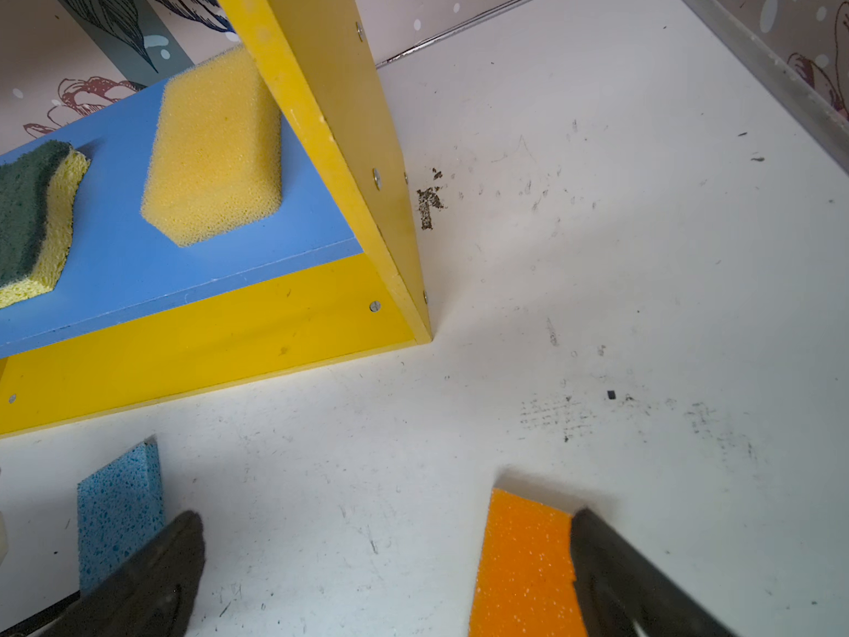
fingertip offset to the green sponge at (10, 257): 231 mm to the left; 19 mm up; 152 mm forward
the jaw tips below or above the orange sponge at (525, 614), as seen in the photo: above
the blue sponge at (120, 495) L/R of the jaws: left
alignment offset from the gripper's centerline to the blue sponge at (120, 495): 232 mm to the left; 181 mm down
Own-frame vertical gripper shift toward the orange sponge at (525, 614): down
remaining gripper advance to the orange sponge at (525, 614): 53 mm
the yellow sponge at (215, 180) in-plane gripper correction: 87 mm to the left; 64 mm up
